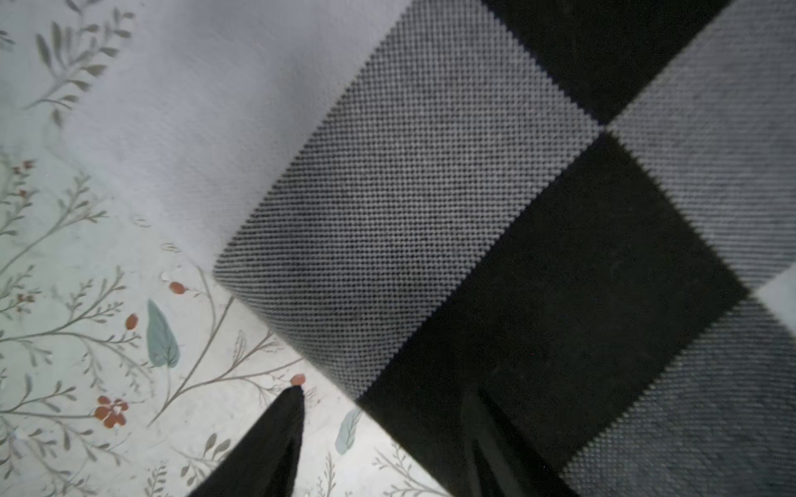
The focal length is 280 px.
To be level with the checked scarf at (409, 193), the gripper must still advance 4 cm.
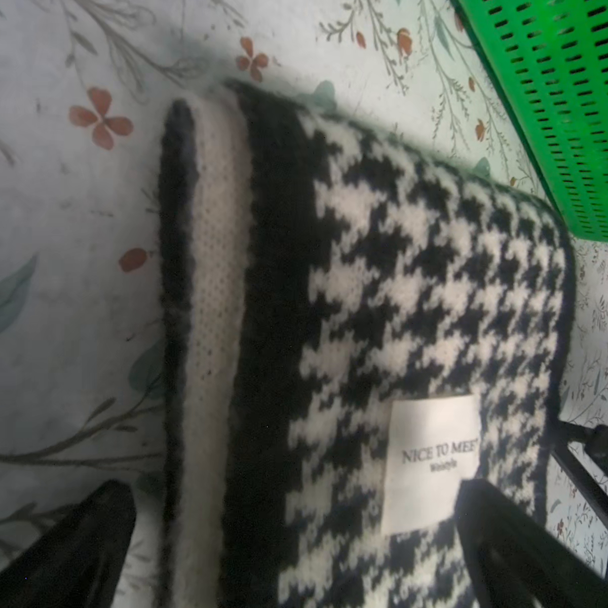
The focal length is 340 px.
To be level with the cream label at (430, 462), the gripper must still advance 2 cm.
